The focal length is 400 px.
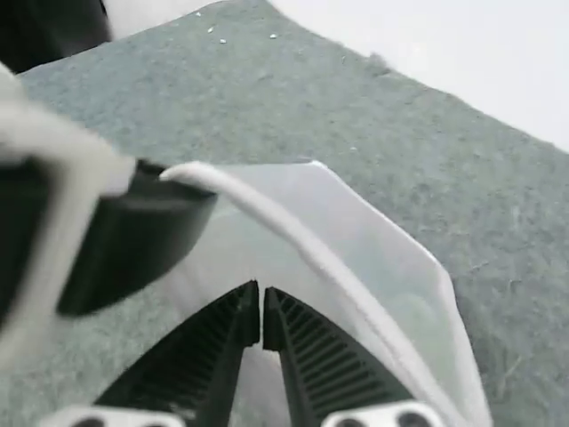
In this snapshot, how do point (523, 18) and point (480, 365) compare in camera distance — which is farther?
point (523, 18)

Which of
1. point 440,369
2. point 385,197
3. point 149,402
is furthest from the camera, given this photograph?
point 385,197

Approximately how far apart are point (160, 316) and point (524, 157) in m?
0.319

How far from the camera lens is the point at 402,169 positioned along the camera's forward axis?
344 mm

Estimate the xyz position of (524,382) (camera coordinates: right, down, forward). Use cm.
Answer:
(13.5, 9.8, 23.4)

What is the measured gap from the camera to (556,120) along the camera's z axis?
0.351 m

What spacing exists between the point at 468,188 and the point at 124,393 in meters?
0.310

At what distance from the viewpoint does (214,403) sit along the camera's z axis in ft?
0.264

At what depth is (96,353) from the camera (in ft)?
0.831

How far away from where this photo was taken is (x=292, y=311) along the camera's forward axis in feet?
0.376

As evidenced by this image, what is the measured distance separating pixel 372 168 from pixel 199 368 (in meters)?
0.283

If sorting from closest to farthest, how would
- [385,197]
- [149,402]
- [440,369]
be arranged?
[149,402], [440,369], [385,197]

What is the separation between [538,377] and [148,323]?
9.51 inches

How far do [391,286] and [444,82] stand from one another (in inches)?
10.11

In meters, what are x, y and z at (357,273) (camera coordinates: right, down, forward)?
(0.043, 0.039, 0.265)

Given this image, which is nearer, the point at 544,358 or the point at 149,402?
the point at 149,402

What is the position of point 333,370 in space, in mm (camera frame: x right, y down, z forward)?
(9, 35, 89)

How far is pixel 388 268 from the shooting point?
264mm

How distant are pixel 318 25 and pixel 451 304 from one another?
15.46 inches

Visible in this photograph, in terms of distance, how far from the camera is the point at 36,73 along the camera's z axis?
465 mm

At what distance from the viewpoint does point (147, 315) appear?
0.267 m

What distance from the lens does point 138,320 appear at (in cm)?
26.5
